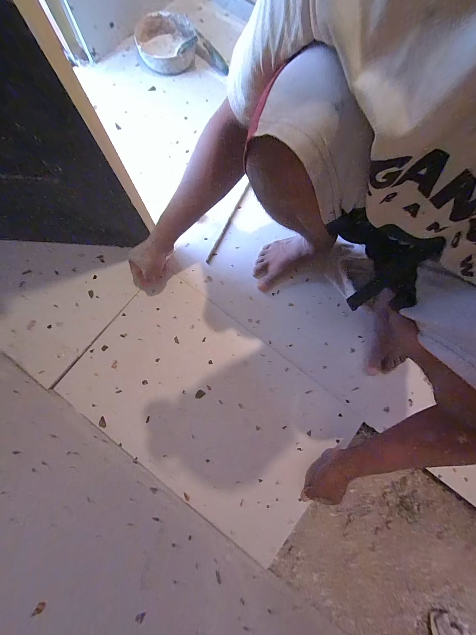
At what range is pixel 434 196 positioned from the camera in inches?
8.12

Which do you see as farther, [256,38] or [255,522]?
[255,522]

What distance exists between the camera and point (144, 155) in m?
0.674

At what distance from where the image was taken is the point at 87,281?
0.587 m

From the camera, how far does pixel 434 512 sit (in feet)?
1.703

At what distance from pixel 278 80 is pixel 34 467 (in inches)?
21.04

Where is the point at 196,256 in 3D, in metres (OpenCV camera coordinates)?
(-0.104, -0.155, 0.612)

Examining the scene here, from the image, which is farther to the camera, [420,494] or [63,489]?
[420,494]

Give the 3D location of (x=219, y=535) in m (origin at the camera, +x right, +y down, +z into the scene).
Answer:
(-0.036, 0.436, 0.481)

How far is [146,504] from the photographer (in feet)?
1.409

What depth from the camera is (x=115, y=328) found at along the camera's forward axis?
22.57 inches

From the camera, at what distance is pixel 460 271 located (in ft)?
0.764

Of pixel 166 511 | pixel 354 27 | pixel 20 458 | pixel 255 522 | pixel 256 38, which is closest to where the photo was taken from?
pixel 354 27

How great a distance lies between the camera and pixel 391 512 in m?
0.526

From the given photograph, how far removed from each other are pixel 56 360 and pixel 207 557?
1.633ft

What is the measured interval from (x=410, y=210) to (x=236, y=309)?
0.402 meters

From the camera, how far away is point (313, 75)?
0.175 m

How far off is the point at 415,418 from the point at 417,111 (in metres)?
0.434

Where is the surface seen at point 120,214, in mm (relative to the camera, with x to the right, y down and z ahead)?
(-279, -244, 569)

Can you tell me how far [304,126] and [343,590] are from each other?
81.2cm

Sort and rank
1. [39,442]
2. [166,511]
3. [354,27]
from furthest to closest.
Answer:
[166,511] → [39,442] → [354,27]

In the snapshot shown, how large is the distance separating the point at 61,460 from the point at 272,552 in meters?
0.449

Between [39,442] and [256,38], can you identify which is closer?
[256,38]
